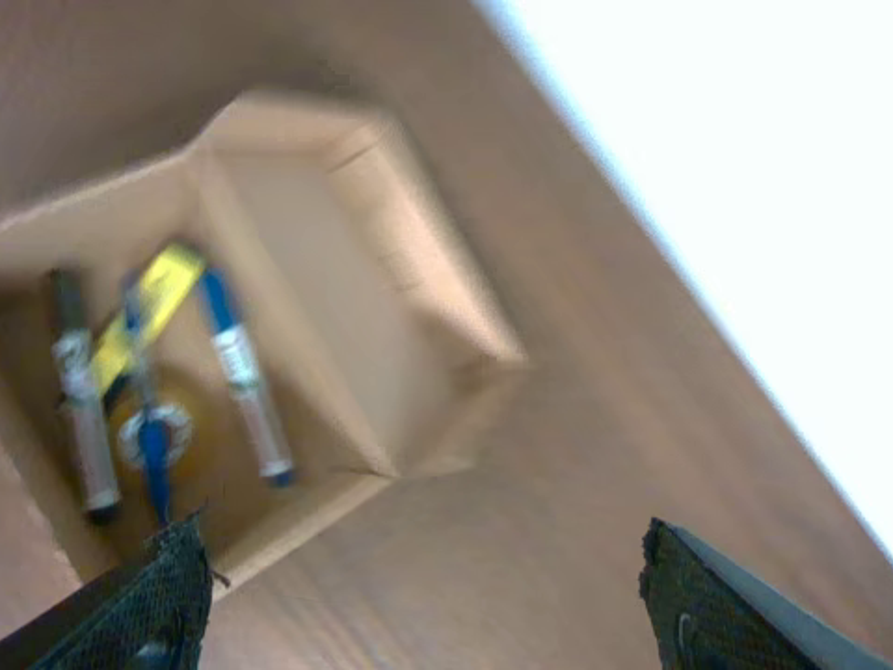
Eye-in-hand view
(1) how far left or right do the fingers have to go to be in line with the yellow pen at pixel [151, 319]
Solution: Best guess: 17.1 cm left.
(2) Say how far the tool tip is from the container at pixel [345, 261].
Solution: 29.9 cm in a straight line.
(3) Figure out whether the dark marker at pixel [79, 402] lies left or right of the hand.
Solution: Looks like left.
(4) sideways offset the blue marker at pixel [242, 380] vs gripper
Solution: 12.0 cm left to line up with the blue marker at pixel [242, 380].
